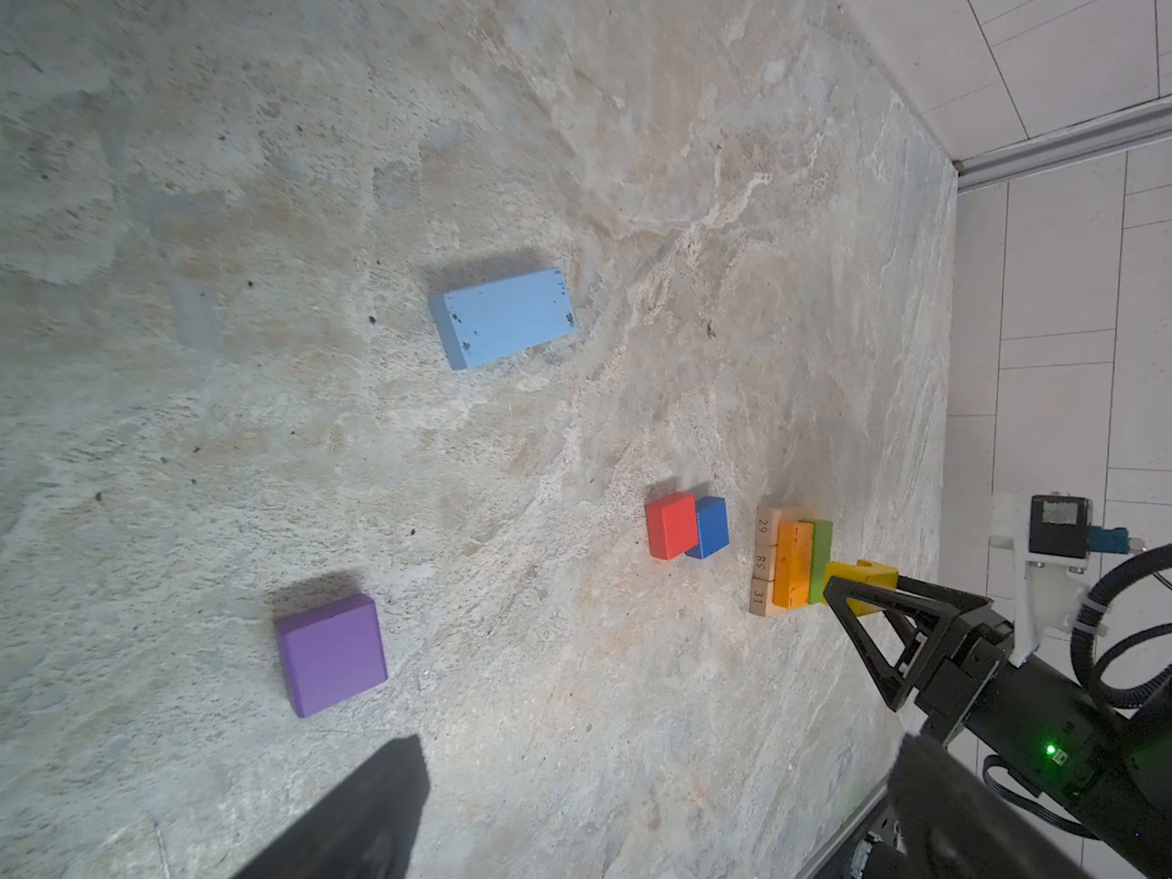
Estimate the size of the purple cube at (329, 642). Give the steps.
Actual size ≈ 3.2 cm
Edges: (318, 607), (348, 698)
Apparent size = √((348 − 318)² + (698 − 607)²) = 96 px
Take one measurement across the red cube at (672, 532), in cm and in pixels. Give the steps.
Actual size ≈ 3.4 cm
Edges: (669, 496), (675, 556)
Apparent size = √((675 − 669)² + (556 − 496)²) = 60 px
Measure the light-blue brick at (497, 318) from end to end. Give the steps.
Actual size ≈ 6.1 cm
Edges: (440, 335), (568, 298)
Apparent size = √((568 − 440)² + (335 − 298)²) = 133 px
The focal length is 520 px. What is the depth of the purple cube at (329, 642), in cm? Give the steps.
Depth = focal length × actual size / apparent size = 520 × 3.2 / 96 = 17.3 cm
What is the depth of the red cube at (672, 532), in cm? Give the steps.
Depth = focal length × actual size / apparent size = 520 × 3.4 / 60 = 29.5 cm
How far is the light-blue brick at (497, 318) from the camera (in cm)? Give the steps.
Depth = focal length × actual size / apparent size = 520 × 6.1 / 133 = 23.8 cm
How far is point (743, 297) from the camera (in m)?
0.372
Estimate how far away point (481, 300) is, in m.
0.217
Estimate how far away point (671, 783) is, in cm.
34.1
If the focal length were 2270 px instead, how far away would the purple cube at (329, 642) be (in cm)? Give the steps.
Depth = focal length × actual size / apparent size = 2270 × 3.2 / 96 = 75.7 cm
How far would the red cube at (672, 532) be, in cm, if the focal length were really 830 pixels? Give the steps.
Depth = focal length × actual size / apparent size = 830 × 3.4 / 60 = 47.0 cm
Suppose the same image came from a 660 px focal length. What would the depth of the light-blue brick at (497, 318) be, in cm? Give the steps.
Depth = focal length × actual size / apparent size = 660 × 6.1 / 133 = 30.3 cm
